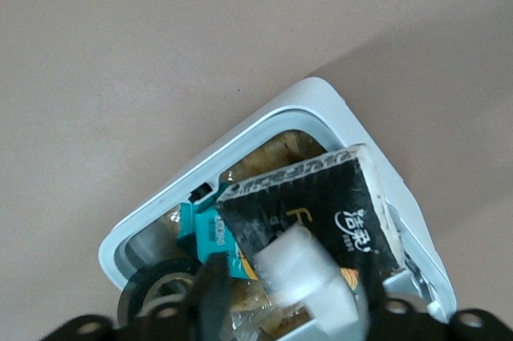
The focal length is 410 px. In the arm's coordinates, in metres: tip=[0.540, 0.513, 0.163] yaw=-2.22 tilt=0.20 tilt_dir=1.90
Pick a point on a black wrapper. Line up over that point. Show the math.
Black wrapper: pixel (307, 210)
Going straight down, the gripper lands at: (294, 262)
Gap right in the image: about 0.004 m
Gap up in the image: about 0.015 m
Image right, in the arm's axes = (cos(yaw), sin(yaw)) = (cos(-2.22), sin(-2.22)) = (-0.605, -0.797)
Image up, in the arm's axes = (-sin(yaw), cos(yaw)) = (0.797, -0.605)
Move = gap right * image right + gap up * image up = 0.004 * (-0.605, -0.797) + 0.015 * (0.797, -0.605) = (0.010, -0.012) m
New position = tip + move = (0.540, 0.513) + (0.010, -0.012) = (0.550, 0.501) m
Length of the move = sqrt(0.010^2 + (-0.012)^2) = 0.016 m
Lined up before moving (within 0.02 m)? 0.016 < 0.02, so yes
